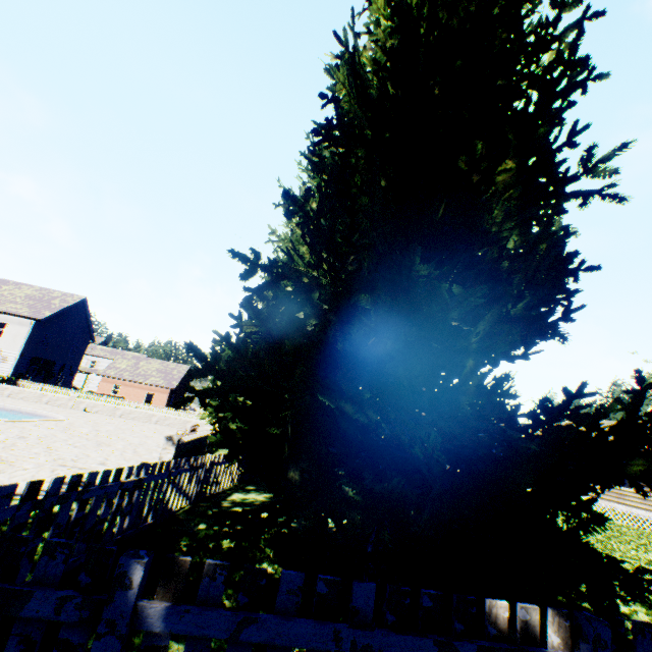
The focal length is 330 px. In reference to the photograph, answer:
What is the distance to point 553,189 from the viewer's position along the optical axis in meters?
3.52

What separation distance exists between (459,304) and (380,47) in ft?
11.1

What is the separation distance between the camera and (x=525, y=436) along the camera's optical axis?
146 inches

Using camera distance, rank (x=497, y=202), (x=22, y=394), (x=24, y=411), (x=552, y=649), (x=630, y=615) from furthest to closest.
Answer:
1. (x=22, y=394)
2. (x=24, y=411)
3. (x=630, y=615)
4. (x=497, y=202)
5. (x=552, y=649)

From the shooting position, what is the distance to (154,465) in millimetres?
5551

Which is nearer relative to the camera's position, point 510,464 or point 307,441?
point 307,441

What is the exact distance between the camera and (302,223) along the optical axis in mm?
3086

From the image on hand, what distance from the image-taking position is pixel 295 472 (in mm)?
3434

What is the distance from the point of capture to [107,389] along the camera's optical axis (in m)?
49.5

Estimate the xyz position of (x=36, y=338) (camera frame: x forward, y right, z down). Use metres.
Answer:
(32.69, -29.06, 1.28)

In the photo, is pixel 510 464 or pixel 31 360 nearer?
pixel 510 464

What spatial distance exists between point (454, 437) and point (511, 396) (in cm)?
295

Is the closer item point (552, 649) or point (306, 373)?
point (552, 649)

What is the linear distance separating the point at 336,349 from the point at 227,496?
23.3ft

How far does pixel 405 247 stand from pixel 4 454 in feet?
36.1

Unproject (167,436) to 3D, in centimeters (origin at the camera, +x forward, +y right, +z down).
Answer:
(1032, -502, 350)

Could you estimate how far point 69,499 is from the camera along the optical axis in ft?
12.1

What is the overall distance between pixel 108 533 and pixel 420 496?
4339 mm

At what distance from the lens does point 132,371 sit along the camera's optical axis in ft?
171

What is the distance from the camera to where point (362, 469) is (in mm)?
3457

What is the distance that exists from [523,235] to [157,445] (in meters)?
15.9

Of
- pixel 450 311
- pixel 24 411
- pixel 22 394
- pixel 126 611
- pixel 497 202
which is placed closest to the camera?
pixel 126 611

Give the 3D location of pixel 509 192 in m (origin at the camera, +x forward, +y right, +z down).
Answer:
(3.71, 2.09, -1.53)
